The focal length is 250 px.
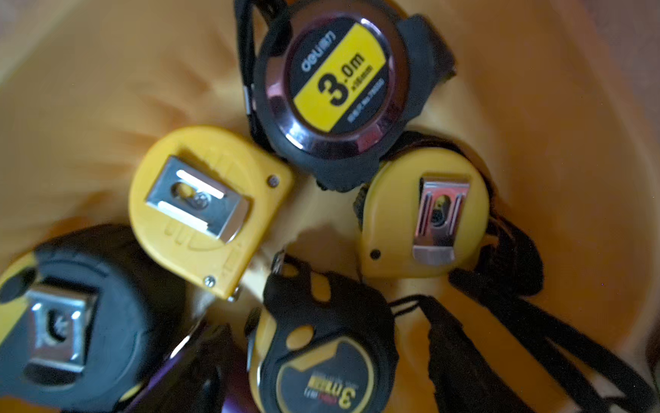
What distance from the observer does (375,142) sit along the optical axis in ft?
0.31

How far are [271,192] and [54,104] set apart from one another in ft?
0.24

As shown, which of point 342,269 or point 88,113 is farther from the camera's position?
point 342,269

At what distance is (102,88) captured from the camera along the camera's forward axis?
87mm

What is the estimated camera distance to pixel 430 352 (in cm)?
9.7

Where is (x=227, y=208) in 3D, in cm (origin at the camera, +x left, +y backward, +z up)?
(4.1, -10.2, -0.1)

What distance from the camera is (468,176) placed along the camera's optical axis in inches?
4.08

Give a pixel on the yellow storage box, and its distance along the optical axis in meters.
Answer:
(96,90), 0.086 meters

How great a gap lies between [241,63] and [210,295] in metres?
0.10

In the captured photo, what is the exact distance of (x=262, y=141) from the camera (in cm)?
11.1

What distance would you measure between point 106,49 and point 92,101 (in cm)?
2.0

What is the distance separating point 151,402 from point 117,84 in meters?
0.09

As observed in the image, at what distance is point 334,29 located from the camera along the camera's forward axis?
0.09 metres

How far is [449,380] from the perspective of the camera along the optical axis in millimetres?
83

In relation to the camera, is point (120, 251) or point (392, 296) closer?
point (120, 251)

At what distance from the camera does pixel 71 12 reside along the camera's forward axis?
67 millimetres

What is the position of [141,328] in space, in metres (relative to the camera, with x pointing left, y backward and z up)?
(0.072, -0.100, -0.043)
